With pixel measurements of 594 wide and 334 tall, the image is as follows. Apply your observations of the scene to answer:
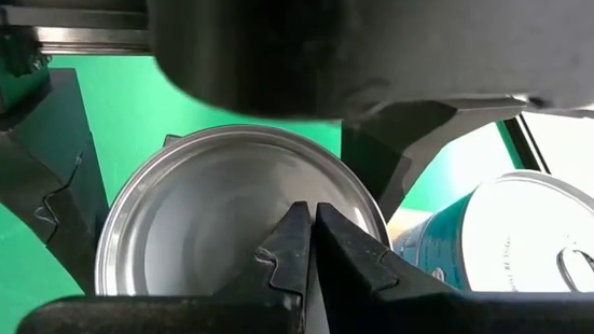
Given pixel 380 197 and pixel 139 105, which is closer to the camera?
pixel 380 197

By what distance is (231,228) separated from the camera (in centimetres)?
9.6

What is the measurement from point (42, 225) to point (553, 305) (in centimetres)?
10.2

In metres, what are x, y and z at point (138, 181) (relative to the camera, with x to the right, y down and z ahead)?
(-0.044, 0.004, 0.094)

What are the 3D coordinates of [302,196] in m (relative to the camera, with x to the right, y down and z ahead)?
(0.002, 0.009, 0.105)

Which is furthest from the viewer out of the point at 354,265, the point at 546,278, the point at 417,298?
the point at 546,278

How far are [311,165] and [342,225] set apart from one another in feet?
0.085

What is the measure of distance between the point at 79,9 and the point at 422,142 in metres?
0.085

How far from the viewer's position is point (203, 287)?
0.092 m

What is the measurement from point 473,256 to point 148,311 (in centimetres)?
10.7

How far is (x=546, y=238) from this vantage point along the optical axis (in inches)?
4.88

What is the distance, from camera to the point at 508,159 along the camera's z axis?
42.1cm

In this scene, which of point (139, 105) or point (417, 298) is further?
point (139, 105)

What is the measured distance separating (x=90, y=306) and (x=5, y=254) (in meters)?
0.298

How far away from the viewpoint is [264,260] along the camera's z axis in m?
0.070

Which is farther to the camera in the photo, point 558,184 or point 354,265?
point 558,184

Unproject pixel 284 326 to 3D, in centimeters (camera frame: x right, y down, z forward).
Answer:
(-0.1, 1.6, 3.5)

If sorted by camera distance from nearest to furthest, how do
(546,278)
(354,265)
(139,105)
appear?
1. (354,265)
2. (546,278)
3. (139,105)

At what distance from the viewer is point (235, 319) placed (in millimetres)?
34

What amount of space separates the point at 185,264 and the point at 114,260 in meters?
0.020

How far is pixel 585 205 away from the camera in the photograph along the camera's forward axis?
0.135m

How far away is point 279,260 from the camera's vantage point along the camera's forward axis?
0.070 metres

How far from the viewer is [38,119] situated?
0.258 feet
